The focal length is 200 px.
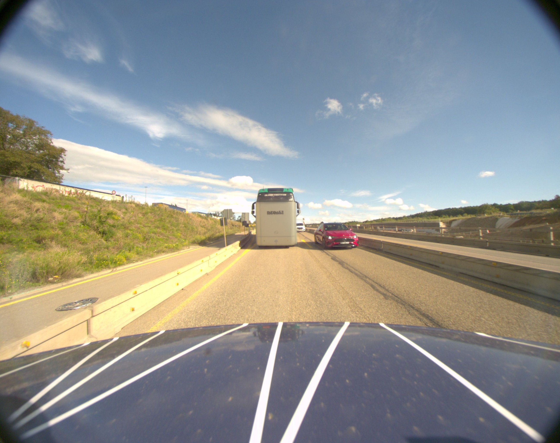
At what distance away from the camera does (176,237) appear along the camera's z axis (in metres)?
18.9

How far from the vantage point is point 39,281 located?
5287 millimetres

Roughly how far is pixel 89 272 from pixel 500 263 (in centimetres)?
1471

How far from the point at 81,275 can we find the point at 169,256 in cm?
425

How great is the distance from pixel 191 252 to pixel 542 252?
1775cm

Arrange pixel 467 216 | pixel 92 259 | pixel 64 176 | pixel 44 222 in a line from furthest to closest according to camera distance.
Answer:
pixel 467 216, pixel 64 176, pixel 44 222, pixel 92 259

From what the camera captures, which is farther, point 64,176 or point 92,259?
point 64,176

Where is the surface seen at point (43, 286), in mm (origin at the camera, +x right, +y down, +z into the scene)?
(-6450, 1704, 5337)

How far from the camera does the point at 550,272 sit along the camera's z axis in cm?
597

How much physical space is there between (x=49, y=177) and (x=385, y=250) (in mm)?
42950

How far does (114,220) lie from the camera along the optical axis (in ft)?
47.7

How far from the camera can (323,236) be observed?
11869mm

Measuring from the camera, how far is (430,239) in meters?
16.1

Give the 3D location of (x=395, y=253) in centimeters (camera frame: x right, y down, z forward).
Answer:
(496, 127, 849)

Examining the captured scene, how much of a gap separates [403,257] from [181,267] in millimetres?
8928

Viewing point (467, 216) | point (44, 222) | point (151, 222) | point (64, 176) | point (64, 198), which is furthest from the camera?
point (467, 216)

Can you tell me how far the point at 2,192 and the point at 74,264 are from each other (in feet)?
30.9

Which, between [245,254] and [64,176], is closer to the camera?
[245,254]

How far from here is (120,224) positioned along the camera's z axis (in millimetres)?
14689

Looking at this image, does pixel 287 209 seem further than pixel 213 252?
Yes

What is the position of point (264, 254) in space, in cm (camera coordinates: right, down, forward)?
(-90, 164, 1065)

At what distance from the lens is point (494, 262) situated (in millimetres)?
7285

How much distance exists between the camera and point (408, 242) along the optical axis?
51.6 ft
